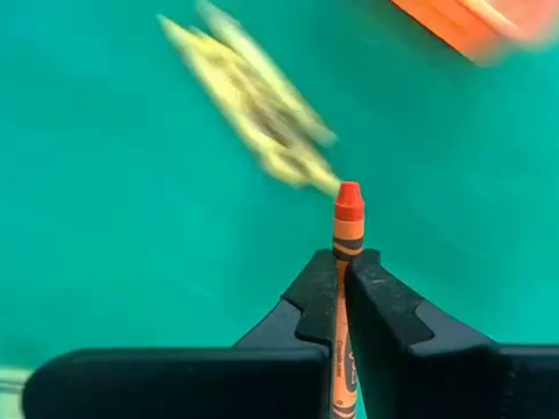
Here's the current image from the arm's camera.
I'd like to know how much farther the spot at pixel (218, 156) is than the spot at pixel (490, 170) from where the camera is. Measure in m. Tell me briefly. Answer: Approximately 0.027 metres.
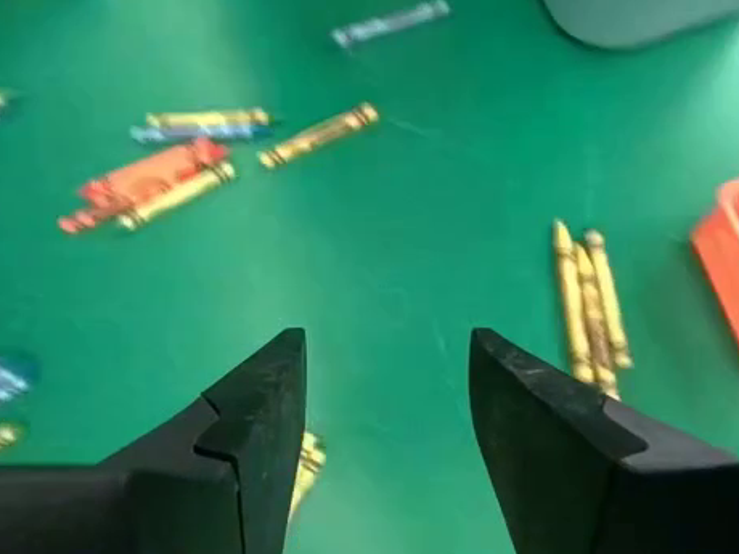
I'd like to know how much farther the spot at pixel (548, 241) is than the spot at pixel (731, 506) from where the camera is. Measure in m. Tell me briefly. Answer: Approximately 0.271 metres.
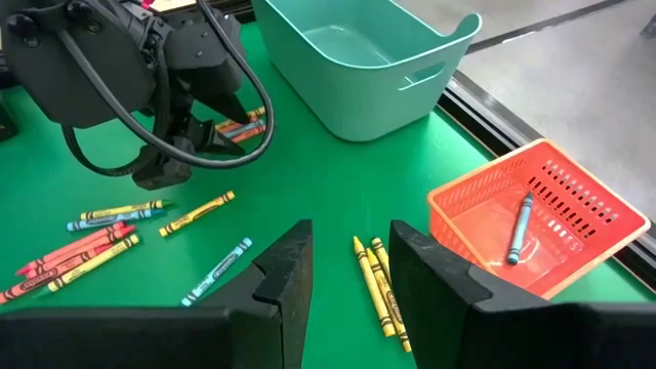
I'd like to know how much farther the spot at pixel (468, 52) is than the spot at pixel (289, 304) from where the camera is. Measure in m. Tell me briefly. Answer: Approximately 1.970 metres.
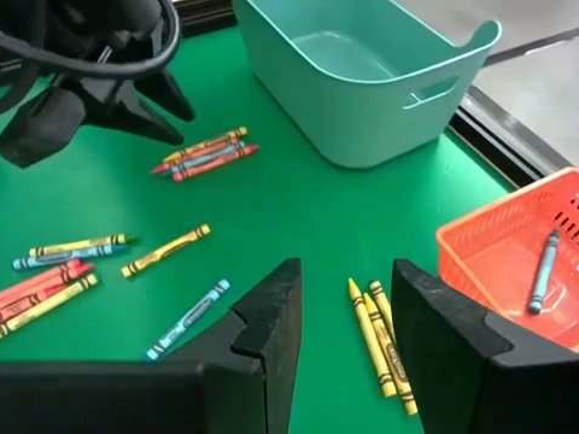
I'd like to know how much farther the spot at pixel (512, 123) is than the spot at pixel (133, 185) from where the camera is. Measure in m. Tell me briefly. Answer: Approximately 1.304 metres.
